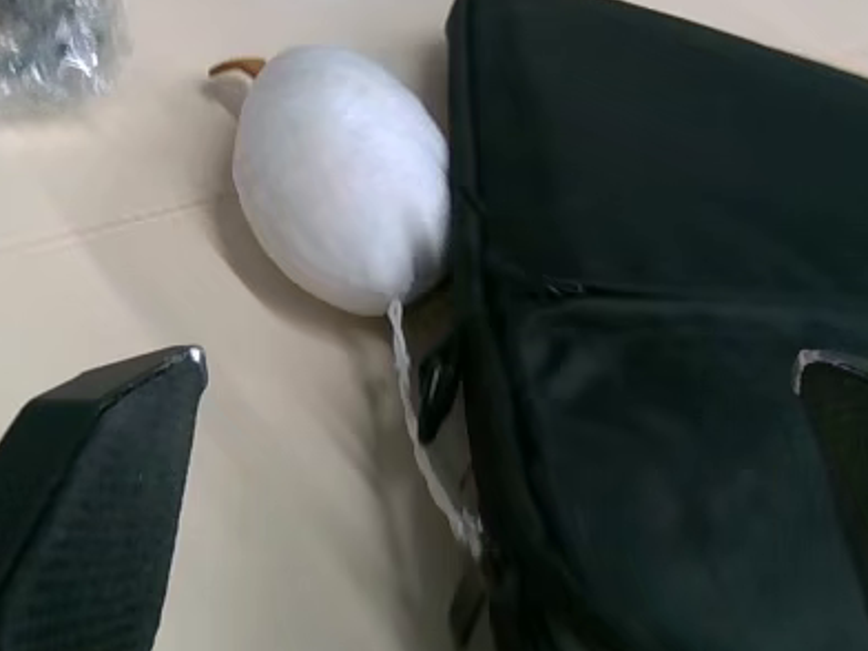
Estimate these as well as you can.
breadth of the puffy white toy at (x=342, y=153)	5.5 centimetres
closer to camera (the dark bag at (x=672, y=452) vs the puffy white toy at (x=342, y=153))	the dark bag
